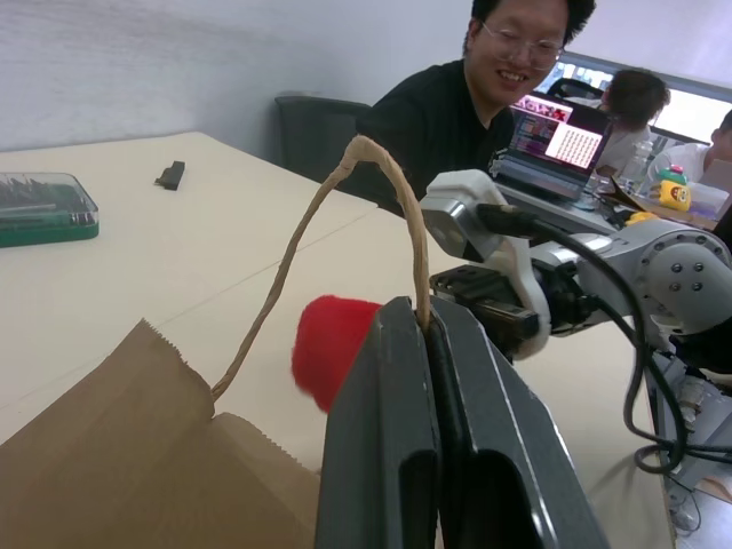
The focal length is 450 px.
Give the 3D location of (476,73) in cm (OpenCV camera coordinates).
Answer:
(21.3, -39.7, 87.5)

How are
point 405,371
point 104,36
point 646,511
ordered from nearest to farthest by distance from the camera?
point 405,371, point 646,511, point 104,36

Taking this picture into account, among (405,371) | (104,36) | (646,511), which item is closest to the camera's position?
(405,371)

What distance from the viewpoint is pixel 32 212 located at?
438mm

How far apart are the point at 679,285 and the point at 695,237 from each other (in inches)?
1.23

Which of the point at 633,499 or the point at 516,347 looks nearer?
the point at 516,347

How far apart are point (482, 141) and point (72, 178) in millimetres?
732

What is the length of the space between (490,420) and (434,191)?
18.3cm

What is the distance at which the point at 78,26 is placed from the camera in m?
0.680

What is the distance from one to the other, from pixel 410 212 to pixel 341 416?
2.00 inches

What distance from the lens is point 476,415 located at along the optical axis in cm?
6.1

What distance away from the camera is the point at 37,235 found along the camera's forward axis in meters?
0.448

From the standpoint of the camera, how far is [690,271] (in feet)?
0.892

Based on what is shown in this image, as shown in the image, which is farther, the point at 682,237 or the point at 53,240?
the point at 53,240

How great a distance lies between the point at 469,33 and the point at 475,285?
77.8 cm

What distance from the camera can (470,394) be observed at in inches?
2.53

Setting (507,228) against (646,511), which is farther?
(646,511)

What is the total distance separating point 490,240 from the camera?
0.769 feet

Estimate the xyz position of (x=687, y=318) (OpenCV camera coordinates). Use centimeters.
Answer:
(20.3, 2.6, 28.4)

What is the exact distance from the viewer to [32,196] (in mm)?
464

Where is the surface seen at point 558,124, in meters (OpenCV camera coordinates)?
(0.548, -0.438, 1.282)

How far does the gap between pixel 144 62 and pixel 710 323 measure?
0.900 m

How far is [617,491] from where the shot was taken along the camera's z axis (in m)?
0.342
